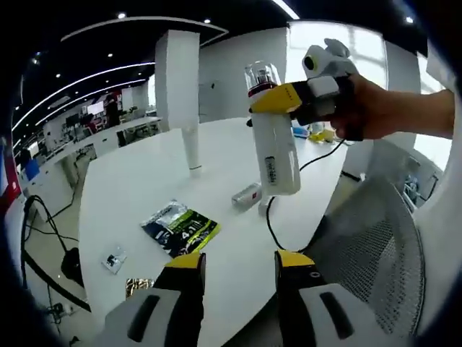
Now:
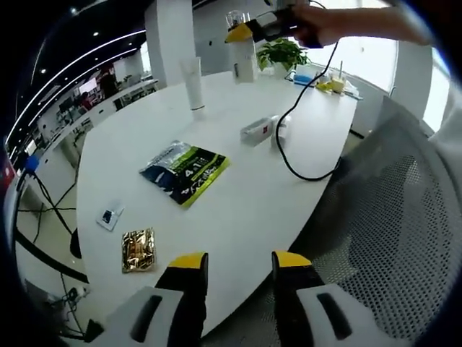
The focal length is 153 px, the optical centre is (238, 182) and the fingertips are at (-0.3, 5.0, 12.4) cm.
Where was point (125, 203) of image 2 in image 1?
[128, 251]
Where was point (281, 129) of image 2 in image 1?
[269, 196]
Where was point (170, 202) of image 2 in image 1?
[169, 258]
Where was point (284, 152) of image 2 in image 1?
[269, 218]
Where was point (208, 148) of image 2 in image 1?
[203, 213]
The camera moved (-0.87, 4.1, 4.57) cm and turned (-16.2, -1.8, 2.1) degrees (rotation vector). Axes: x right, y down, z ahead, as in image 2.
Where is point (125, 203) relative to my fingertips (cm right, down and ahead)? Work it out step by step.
Same point in image 1: (128, 251)
Lens distortion: too large to triangulate
Estimated depth ≈ 21.7 cm
Right of the camera ≈ -20.0 cm
Down from the camera ≈ 3.7 cm
From the fingertips = (right, down, depth) - fingertips = (-20.0, 3.7, 21.7) - (-0.3, 5.0, 12.4) = (-19.7, -1.3, 9.3) cm
Between the fingers? no
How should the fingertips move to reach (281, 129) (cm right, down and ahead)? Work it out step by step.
Same point in image 1: (269, 196)
Lens distortion: too large to triangulate
Estimated depth ≈ 29.6 cm
Right of the camera ≈ 9.2 cm
Down from the camera ≈ -11.2 cm
From the fingertips = (right, down, depth) - fingertips = (9.2, -11.2, 29.6) - (-0.3, 5.0, 12.4) = (9.5, -16.2, 17.2) cm
Between the fingers? no
